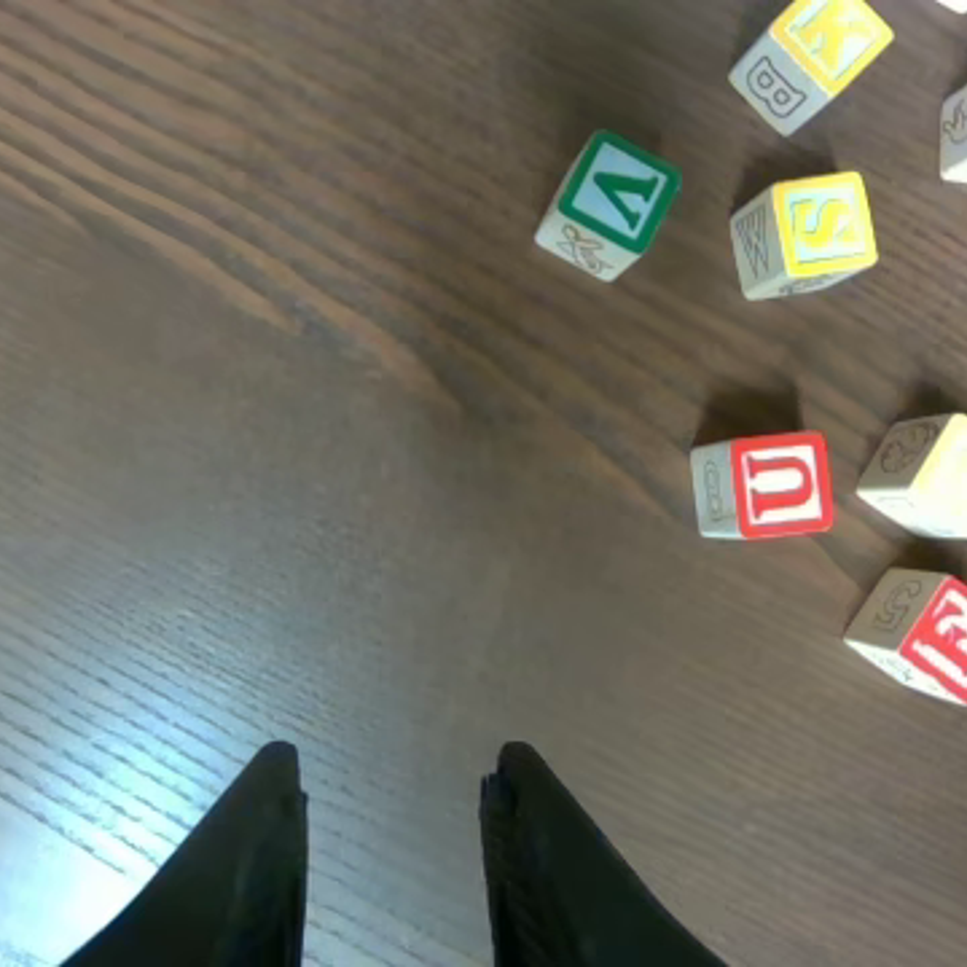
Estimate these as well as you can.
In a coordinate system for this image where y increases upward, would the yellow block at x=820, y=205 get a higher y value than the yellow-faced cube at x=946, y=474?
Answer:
yes
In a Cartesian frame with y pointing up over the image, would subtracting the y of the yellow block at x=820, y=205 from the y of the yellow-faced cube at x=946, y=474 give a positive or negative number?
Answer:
negative
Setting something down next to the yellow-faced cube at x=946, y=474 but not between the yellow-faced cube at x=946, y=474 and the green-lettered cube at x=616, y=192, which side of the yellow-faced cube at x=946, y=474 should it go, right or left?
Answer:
right
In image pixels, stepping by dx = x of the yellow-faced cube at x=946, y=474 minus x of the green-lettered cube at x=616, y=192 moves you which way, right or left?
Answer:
right
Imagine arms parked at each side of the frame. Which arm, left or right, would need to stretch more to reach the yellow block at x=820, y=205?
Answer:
left
